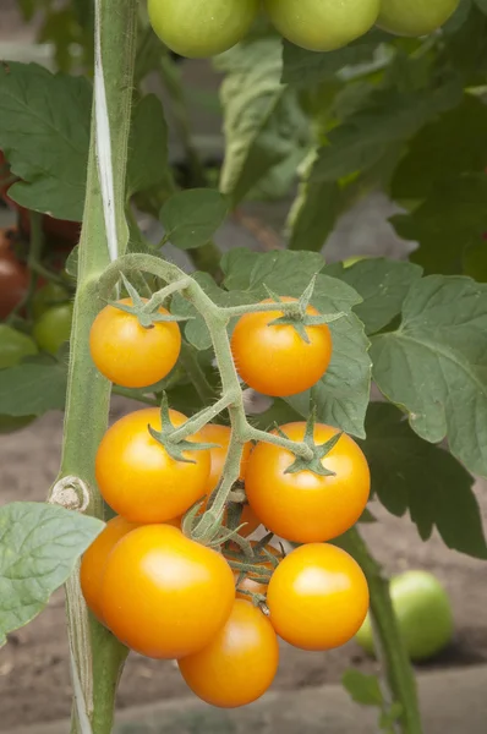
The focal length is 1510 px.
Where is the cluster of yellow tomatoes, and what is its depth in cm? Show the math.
Location: (195, 574)
Edges: (162, 310), (246, 702)
Size in pixels = √((246 - 162)² + (702 - 310)²) = 401 px
True size ≈ 14.8 cm
Depth = focal length × true size / size in pixels = 1510 × 14.8 / 401 = 55.7 cm
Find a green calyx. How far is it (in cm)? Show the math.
Location: (144, 308)
Edges: (108, 301), (186, 319)
Size in pixels = √((186 - 108)² + (319 - 301)²) = 80 px
True size ≈ 2.8 cm
Depth = focal length × true size / size in pixels = 1510 × 2.8 / 80 = 52.9 cm
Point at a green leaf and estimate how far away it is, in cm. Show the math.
Location: (344, 330)
Edges: (268, 252), (364, 433)
Size in pixels = √((364 - 268)² + (433 - 252)²) = 205 px
True size ≈ 8.5 cm
Depth = focal length × true size / size in pixels = 1510 × 8.5 / 205 = 62.6 cm
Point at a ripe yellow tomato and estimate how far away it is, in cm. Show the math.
Location: (165, 592)
Edges: (111, 552), (218, 631)
Size in pixels = √((218 - 111)² + (631 - 552)²) = 133 px
True size ≈ 4.8 cm
Depth = focal length × true size / size in pixels = 1510 × 4.8 / 133 = 54.5 cm
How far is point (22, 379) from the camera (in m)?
0.777
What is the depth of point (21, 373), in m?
0.779
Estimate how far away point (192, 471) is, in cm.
55.0
